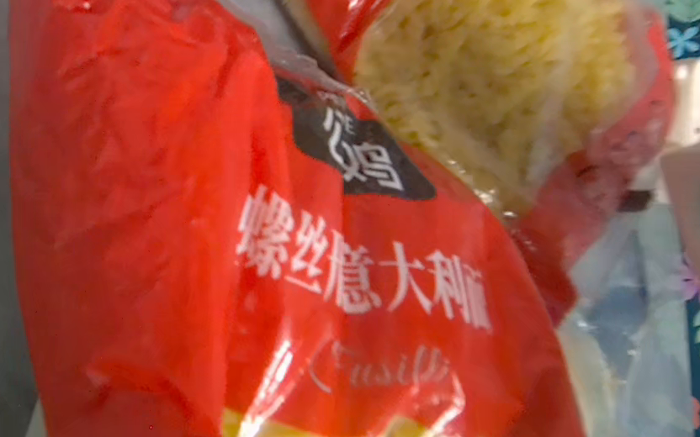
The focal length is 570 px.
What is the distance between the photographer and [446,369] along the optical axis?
128 mm

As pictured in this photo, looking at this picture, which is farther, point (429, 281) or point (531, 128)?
point (531, 128)

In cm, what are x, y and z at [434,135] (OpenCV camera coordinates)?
(2.7, -2.8, 21.5)

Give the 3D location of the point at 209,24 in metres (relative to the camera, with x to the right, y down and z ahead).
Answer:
(-0.027, -0.036, 0.106)

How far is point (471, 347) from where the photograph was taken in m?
0.136

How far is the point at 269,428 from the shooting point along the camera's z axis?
0.097 meters

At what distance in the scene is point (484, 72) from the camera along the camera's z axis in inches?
8.86

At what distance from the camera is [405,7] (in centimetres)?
21.0

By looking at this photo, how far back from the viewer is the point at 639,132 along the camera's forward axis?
0.864ft

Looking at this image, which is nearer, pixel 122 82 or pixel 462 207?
pixel 122 82

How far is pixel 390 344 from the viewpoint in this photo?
120 mm

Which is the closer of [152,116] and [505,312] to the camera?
[152,116]

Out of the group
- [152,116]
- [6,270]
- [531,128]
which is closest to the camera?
[152,116]

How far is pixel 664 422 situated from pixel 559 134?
18.27 inches

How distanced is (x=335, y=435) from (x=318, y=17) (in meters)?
0.139

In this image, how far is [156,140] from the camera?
0.088m

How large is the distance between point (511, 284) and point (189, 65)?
9.3cm

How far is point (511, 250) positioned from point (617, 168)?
0.117 meters

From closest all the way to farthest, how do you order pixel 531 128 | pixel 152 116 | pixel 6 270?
pixel 152 116, pixel 6 270, pixel 531 128

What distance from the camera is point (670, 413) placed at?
64.3 cm

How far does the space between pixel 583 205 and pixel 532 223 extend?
0.098 ft

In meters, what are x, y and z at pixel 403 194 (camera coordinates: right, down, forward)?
(0.010, -0.005, 0.139)

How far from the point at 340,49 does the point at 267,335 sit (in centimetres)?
13.0
